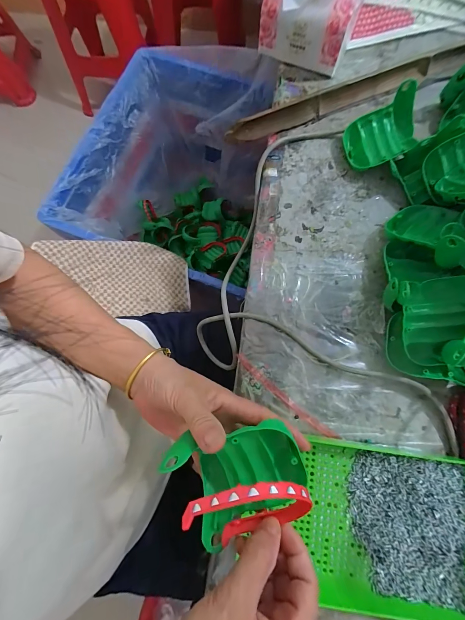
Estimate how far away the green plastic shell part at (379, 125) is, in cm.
38.6
